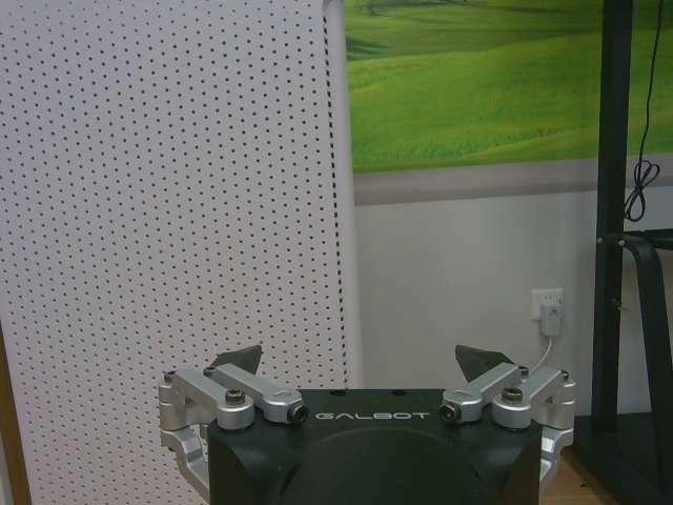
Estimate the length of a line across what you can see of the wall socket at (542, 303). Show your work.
Actual span ≈ 7.9 cm
Endpoints: (532, 304), (562, 303)
Span in the image = √((562 − 532)² + (304 − 303)²) = 30 px
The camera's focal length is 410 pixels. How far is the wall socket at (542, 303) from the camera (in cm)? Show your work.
Depth = focal length × actual span ÷ span in the image = 410 × 7.9 ÷ 30 = 108.0 cm
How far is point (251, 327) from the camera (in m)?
0.607
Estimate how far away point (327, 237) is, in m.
0.586
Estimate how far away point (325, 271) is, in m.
0.593
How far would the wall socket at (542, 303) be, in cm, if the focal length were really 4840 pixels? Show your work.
Depth = focal length × actual span ÷ span in the image = 4840 × 7.9 ÷ 30 = 1274.5 cm
